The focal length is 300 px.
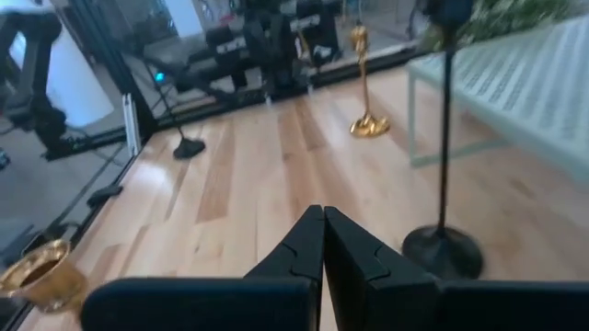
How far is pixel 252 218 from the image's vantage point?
0.384 metres

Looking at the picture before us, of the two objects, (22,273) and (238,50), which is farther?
(238,50)

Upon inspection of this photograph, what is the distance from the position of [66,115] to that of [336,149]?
69.1cm

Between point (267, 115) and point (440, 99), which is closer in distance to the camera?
point (440, 99)

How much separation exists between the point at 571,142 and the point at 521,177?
0.661 ft

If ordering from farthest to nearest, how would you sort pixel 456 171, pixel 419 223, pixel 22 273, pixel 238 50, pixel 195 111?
pixel 195 111 > pixel 238 50 > pixel 456 171 > pixel 419 223 > pixel 22 273

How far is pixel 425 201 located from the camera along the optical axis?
33.6 cm

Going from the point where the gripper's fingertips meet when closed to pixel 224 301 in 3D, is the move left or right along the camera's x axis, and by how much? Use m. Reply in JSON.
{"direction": "left", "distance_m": 0.019}

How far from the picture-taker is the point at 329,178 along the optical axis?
415 mm

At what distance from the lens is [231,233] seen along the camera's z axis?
0.368 m

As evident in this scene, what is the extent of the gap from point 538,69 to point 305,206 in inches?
10.46

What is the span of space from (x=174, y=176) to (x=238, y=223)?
0.209 m

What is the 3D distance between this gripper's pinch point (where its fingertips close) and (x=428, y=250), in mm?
190

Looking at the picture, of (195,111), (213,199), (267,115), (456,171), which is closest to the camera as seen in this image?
(456,171)

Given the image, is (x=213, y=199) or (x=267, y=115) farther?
(x=267, y=115)

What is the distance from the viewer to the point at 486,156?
37.4cm

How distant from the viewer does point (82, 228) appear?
0.452 m

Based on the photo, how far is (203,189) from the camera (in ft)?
1.526

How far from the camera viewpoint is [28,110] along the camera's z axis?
659mm

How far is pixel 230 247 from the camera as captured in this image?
349 millimetres

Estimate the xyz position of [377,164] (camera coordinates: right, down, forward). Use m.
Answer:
(0.116, -0.005, 0.417)

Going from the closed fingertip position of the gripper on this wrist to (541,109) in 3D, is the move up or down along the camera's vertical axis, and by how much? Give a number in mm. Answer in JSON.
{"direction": "up", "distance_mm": 56}

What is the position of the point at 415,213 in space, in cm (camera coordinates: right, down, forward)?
(13.2, 5.1, 32.6)

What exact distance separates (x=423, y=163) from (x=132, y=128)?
1.966 feet

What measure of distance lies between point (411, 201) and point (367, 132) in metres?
0.174

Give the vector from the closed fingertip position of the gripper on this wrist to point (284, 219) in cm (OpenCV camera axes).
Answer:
(-2.3, 4.5, 25.9)

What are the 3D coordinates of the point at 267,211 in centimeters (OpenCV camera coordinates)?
(-3.6, 5.8, 38.7)
